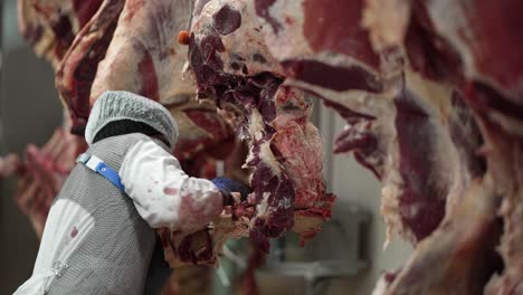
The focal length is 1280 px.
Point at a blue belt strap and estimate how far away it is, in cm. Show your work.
Pixel: (101, 169)
Endpoints: (81, 154), (124, 187)
Apparent size = √((124 - 81)² + (187 - 154)²) = 54 px
Real size ≈ 17.2 cm
Depth = focal length × real size / apparent size = 1280 × 17.2 / 54 = 407.7 cm
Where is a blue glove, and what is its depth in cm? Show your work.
Pixel: (230, 188)
Endpoints: (212, 182), (248, 194)
Apparent size = √((248 - 212)² + (194 - 182)²) = 38 px
Real size ≈ 11.9 cm
Depth = focal length × real size / apparent size = 1280 × 11.9 / 38 = 400.8 cm
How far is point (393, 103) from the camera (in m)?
3.315
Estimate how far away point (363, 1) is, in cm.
323.3
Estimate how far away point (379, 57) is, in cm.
328.9
